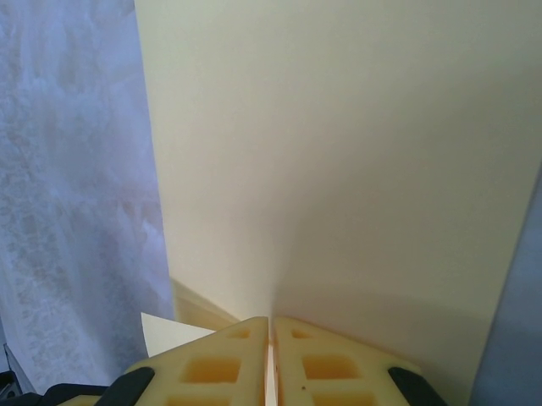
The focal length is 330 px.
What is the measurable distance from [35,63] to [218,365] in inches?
7.57

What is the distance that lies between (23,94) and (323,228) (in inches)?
8.61

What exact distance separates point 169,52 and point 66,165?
0.114 m

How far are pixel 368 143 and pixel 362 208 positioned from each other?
13mm

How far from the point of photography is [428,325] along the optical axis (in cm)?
6.2

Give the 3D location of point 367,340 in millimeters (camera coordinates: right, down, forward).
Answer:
(21, 29, 72)

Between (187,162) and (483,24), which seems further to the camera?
(187,162)

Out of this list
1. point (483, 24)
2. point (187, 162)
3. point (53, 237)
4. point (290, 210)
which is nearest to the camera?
point (483, 24)

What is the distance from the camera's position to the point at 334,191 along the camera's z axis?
0.230 ft

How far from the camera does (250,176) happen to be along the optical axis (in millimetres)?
86

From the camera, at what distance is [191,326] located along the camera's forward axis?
121 mm

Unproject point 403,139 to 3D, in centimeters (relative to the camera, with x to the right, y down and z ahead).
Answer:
(2.3, -1.2, 5.8)

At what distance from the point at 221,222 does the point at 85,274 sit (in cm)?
13.6

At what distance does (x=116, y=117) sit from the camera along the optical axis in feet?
0.424

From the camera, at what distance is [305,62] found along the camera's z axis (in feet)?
0.225

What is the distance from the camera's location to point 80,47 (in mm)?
138

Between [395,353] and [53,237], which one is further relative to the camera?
[53,237]

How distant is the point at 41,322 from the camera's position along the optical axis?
11.78 inches

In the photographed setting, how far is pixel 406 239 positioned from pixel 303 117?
3.3 centimetres

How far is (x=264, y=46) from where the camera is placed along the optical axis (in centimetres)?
7.4

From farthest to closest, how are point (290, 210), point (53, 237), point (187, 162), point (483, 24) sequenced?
point (53, 237), point (187, 162), point (290, 210), point (483, 24)

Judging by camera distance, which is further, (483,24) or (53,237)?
(53,237)

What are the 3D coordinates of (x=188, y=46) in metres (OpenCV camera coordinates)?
(-0.023, -0.044, 0.092)
